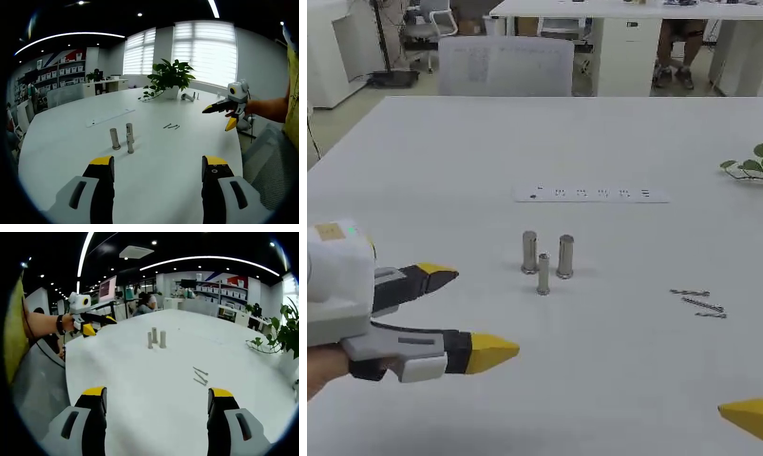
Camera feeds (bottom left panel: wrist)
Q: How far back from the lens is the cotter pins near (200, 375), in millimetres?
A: Roughly 241 mm.
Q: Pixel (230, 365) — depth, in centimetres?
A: Roughly 25.8 cm.
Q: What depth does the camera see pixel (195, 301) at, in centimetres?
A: Roughly 101.3 cm.
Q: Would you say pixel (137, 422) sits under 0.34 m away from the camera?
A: Yes.
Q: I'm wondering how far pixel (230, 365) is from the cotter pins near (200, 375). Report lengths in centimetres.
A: Roughly 13.7 cm.
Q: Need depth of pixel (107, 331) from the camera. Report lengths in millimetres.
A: Roughly 589 mm.
